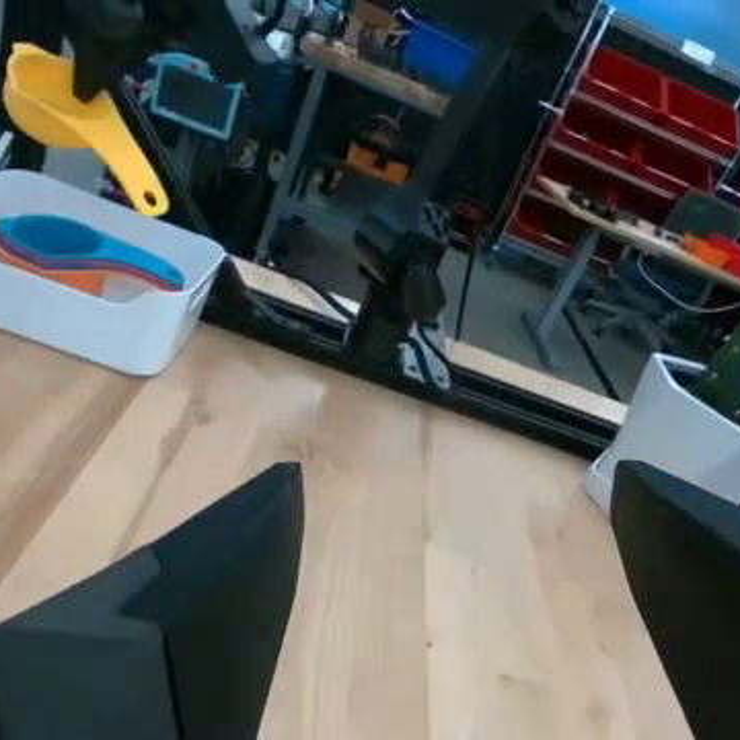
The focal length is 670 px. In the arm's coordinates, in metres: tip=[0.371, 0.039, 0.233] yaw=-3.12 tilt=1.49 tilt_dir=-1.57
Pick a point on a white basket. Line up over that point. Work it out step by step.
White basket: pixel (60, 288)
Where the gripper would land: below the image
Offset right in the image ≈ -0.205 m
Offset up in the image ≈ 0.352 m
Image right, in the arm's axes = (cos(yaw), sin(yaw)) = (cos(-3.12), sin(-3.12)) = (-1.000, -0.022)
Image up, in the arm's axes = (-sin(yaw), cos(yaw)) = (0.022, -1.000)
Move = offset right · image right + offset up · image up = -0.205 · (-1.000, -0.022) + 0.352 · (0.022, -1.000) = (0.213, -0.347) m
New position = tip + move = (0.371, 0.039) + (0.213, -0.347) = (0.584, -0.308) m
Distance to move = √(0.213² + (-0.347)²) = 0.407 m
Lined up to begin with (within 0.02 m)? 0.407 ≥ 0.02, so no
